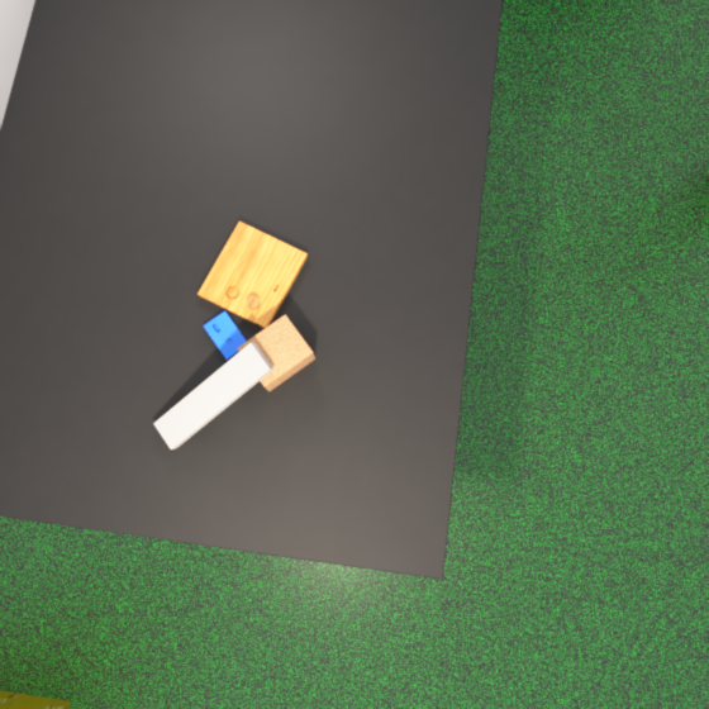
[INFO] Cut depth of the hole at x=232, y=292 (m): 0.008
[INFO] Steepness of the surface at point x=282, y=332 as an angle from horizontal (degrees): 0
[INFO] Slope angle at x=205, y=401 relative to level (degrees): 17
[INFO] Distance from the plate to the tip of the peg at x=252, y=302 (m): 0.009
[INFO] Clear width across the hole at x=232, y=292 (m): 0.025
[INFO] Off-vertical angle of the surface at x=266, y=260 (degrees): 90
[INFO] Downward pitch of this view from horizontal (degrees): 79
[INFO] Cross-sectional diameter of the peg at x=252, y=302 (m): 0.023
